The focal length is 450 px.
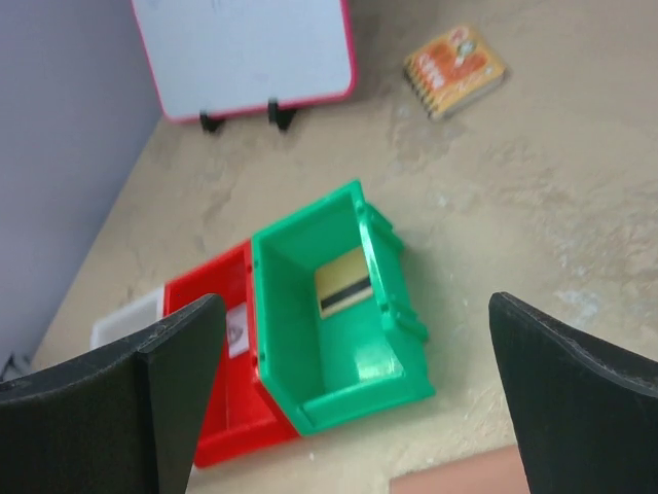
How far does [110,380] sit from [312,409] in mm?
290

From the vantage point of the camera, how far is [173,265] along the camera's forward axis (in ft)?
2.042

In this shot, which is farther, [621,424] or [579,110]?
[579,110]

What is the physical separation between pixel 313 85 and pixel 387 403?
36.4cm

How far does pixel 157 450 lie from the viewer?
10.2 cm

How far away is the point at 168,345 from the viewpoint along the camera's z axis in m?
0.107

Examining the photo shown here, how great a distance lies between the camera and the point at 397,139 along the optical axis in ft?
1.554

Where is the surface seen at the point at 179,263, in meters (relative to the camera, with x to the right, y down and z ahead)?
(-0.200, 0.023, 0.615)

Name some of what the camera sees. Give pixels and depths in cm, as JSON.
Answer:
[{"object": "orange patterned packet", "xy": [454, 70], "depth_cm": 44.9}]

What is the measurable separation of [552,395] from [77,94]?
0.892 metres

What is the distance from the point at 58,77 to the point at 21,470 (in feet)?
2.844

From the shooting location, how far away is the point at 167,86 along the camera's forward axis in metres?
0.721

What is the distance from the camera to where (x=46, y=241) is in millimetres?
785

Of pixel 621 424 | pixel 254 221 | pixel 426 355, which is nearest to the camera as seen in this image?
pixel 621 424

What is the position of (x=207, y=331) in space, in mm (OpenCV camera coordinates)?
(-35, 25, 132)

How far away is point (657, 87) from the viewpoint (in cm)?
33.4

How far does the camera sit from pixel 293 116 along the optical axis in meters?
0.596

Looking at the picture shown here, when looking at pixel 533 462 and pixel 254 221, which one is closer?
pixel 533 462
